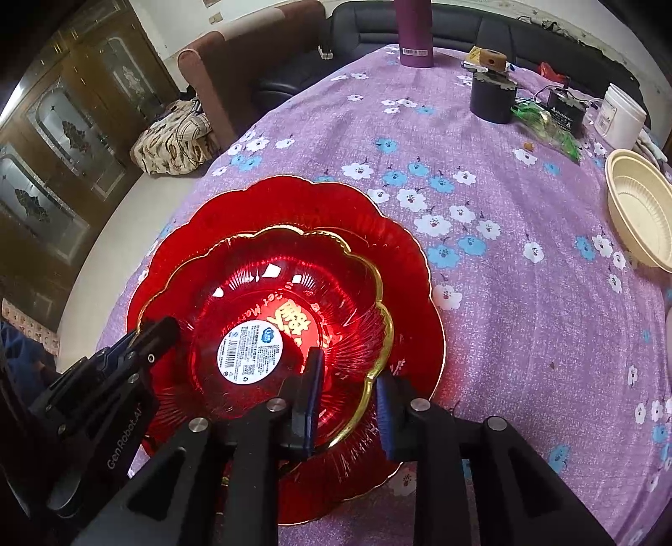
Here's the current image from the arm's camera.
Input: What depth does the camera see the spot at (368, 104) at?
Options: 21.4 inches | 10.3 inches
Output: 10.3 inches
Input: Give the depth of the spot at (472, 436) relative to the camera.
Options: 1.8 inches | 2.5 inches | 1.2 inches
Output: 2.5 inches
Input: Which is the far one, the spot at (175, 317) or the spot at (289, 432)?
Options: the spot at (289, 432) | the spot at (175, 317)
Output: the spot at (175, 317)
Input: distance camera the spot at (468, 136)
Options: 5.9 inches | 12.3 inches | 17.8 inches | 8.5 inches
Output: 8.5 inches
